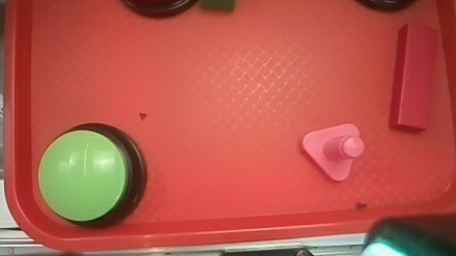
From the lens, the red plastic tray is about 30 centimetres away.
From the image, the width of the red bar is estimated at 3 centimetres.
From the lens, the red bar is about 29 centimetres away.
